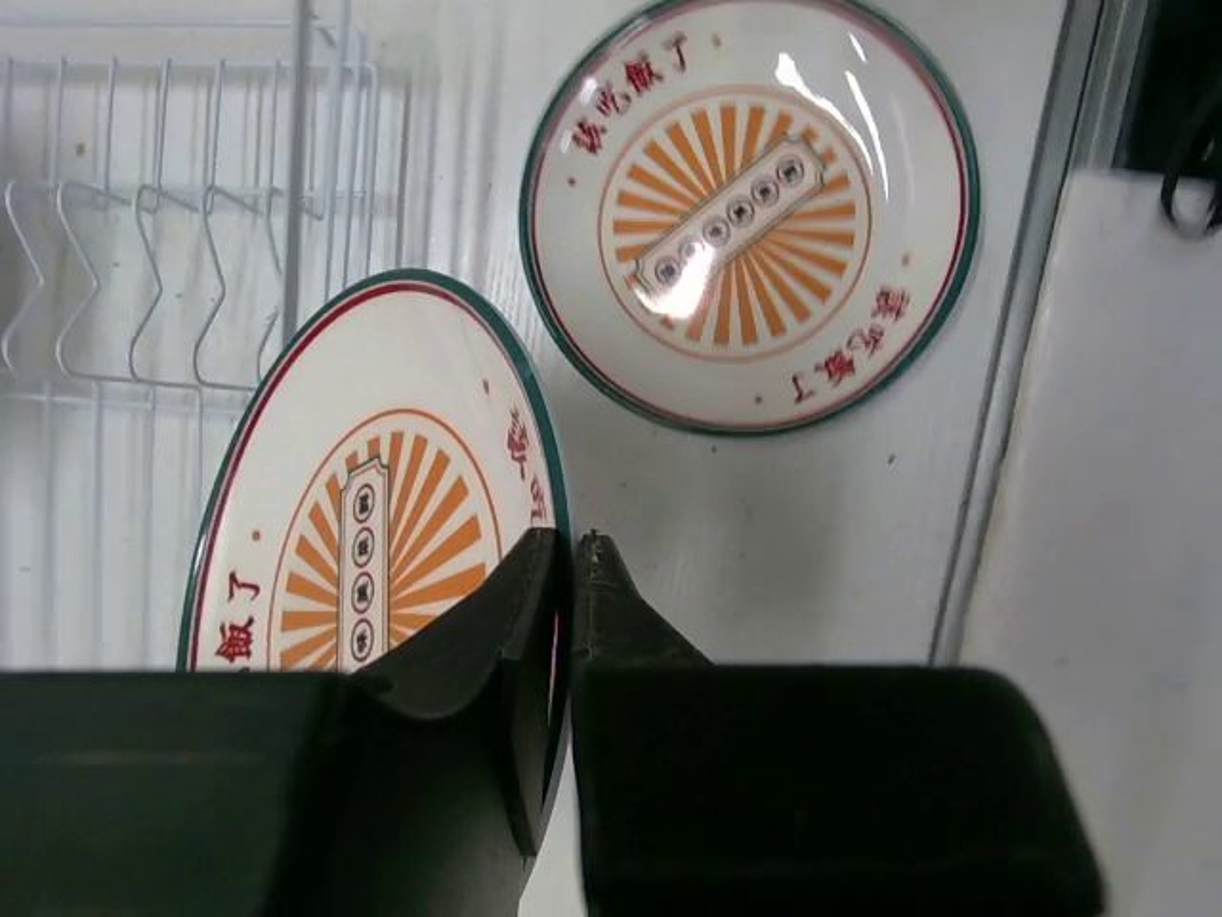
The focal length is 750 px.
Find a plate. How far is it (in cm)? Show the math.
Location: (749, 214)
Opposite edges: (520, 216), (978, 216)
Size in pixels = 978 - 520 = 458 px
Actual size ≈ 19.9 cm
Depth = focal length · actual size / size in pixels = 750 · 19.9 / 458 = 32.6 cm
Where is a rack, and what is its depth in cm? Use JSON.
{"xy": [159, 191], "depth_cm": 39.5}
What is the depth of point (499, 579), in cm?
11.3
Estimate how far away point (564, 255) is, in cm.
35.2
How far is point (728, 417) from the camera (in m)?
0.340
